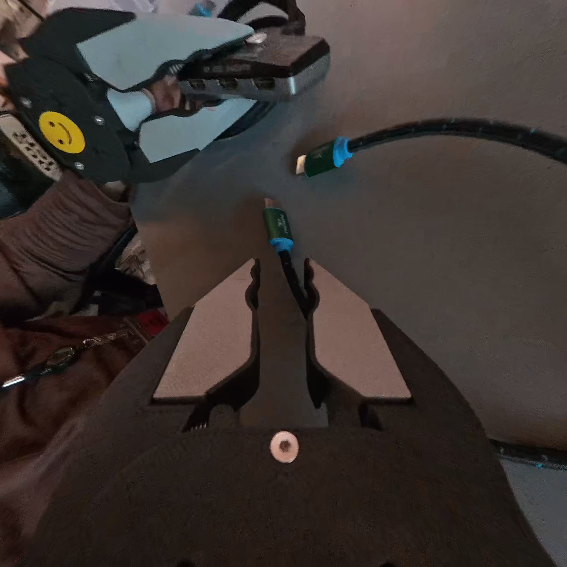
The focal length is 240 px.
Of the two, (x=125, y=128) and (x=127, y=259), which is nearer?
(x=125, y=128)

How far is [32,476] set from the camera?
0.699 ft

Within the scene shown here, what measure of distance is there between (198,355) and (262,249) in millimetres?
119

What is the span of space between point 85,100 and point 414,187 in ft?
0.70

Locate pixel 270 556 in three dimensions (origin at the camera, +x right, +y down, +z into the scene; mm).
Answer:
(-2, 43, 37)

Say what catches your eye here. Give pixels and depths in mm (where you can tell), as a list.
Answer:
- black cable (291, 276)
- switch (260, 67): 130 mm

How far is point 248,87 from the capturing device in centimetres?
13.9

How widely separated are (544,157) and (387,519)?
0.17 meters

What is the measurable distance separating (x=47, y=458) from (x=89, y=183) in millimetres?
278

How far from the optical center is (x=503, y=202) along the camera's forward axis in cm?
12.0

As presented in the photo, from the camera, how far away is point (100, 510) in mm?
41

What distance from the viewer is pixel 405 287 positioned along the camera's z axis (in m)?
0.13

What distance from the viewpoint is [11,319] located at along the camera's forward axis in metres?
0.34

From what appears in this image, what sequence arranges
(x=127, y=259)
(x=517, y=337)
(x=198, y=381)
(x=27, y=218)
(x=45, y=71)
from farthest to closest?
(x=127, y=259) > (x=27, y=218) > (x=45, y=71) > (x=517, y=337) > (x=198, y=381)

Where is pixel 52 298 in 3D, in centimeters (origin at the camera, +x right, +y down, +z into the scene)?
(-36.6, 2.3, 37.6)

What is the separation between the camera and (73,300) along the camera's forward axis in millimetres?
410

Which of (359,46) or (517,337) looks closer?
(517,337)

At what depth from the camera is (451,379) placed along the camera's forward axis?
11.7 cm
